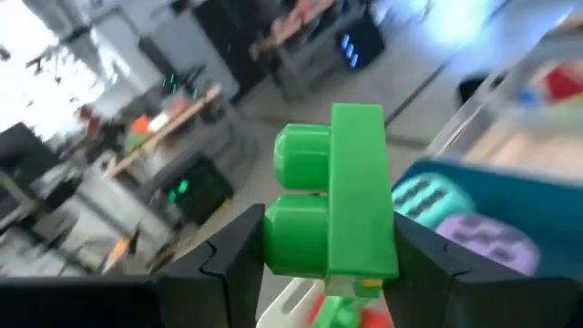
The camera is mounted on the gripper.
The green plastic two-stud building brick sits 8cm from the camera.
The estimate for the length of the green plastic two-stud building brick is 6cm.
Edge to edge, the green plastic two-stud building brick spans 4cm.
